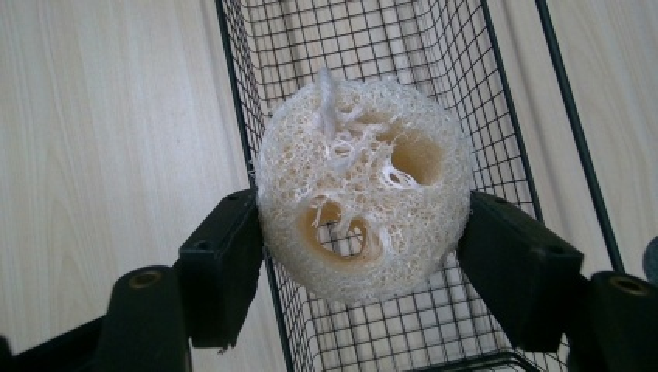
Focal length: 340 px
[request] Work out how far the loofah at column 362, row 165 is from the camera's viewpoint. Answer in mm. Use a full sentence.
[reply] The loofah at column 362, row 165 appears at a camera distance of 84 mm.
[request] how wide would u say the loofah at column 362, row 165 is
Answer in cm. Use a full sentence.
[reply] The real width of the loofah at column 362, row 165 is roughly 5.5 cm.
